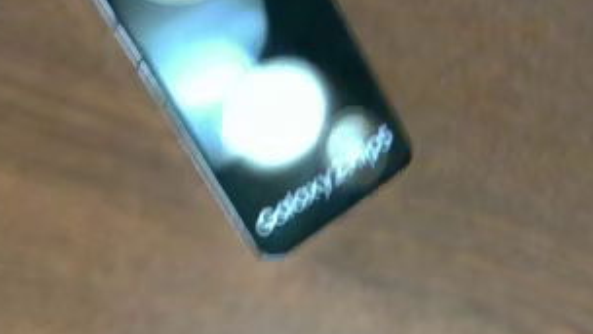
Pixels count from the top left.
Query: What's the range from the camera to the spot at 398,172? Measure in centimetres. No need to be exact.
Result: 25 centimetres.
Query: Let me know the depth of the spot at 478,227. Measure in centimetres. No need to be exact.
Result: 27 centimetres.
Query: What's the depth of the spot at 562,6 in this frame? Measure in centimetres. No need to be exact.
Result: 28 centimetres.
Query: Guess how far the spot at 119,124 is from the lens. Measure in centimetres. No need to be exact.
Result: 21 centimetres.
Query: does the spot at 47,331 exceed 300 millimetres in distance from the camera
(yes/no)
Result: No.
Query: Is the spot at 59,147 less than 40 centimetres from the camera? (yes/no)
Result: Yes.
